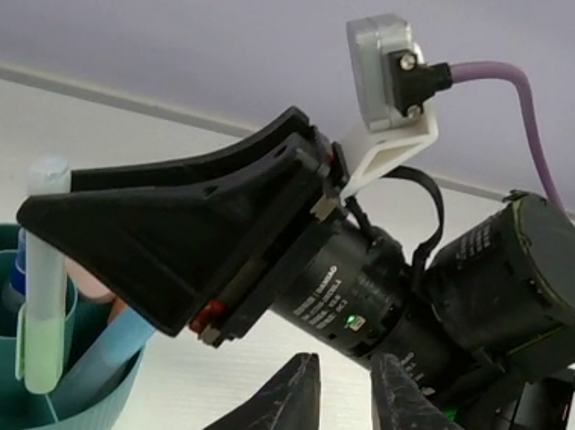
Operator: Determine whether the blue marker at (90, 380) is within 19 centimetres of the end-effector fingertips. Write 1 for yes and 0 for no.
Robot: 0
